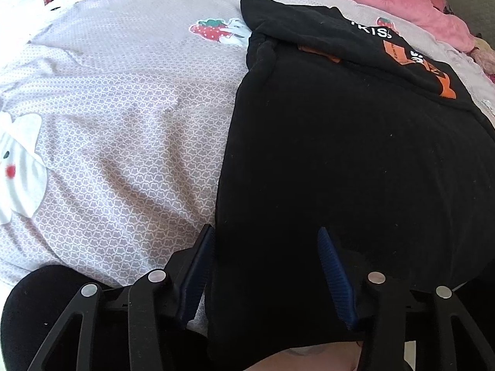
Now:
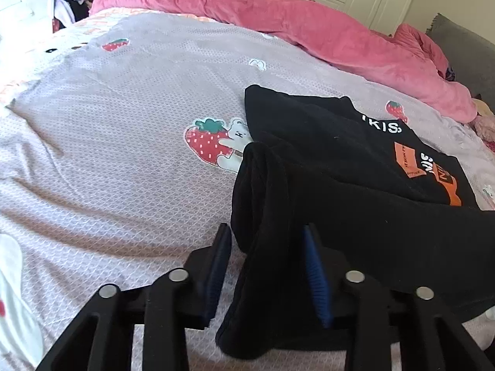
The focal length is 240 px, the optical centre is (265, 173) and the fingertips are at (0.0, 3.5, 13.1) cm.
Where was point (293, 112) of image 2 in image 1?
[284, 9]
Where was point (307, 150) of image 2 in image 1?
[297, 29]
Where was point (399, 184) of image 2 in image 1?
[389, 64]
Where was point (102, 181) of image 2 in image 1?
[120, 58]
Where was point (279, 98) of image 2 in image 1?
[271, 2]
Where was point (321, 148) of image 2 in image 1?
[309, 28]
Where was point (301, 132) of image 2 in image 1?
[291, 19]
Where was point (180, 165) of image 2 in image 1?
[187, 42]
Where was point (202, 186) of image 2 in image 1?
[206, 50]
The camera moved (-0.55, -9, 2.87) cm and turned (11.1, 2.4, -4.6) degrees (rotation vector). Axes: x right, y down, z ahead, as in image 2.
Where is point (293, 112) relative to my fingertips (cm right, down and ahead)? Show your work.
In image 1: (284, 9)
Lens distortion: too large to triangulate
Depth by eye ≈ 27.5 cm
Right of the camera ≈ 3.3 cm
Down from the camera ≈ -7.2 cm
From the fingertips = (right, down, depth) - fingertips = (3.3, -7.2, 27.5) - (0.0, 3.5, 13.1) = (3.3, -10.7, 14.4) cm
Between the fingers? no
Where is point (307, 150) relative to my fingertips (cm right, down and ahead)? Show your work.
In image 1: (297, 29)
Lens distortion: too large to triangulate
Depth by eye ≈ 23.9 cm
Right of the camera = (x - centre x) × depth / focal length = (307 - 265) × 23.9 / 240 = 4.2 cm
Down from the camera = (y - centre y) × depth / focal length = (150 - 173) × 23.9 / 240 = -2.3 cm
From the fingertips = (right, down, depth) - fingertips = (4.2, -2.3, 23.9) - (0.0, 3.5, 13.1) = (4.2, -5.8, 10.8) cm
Between the fingers? no
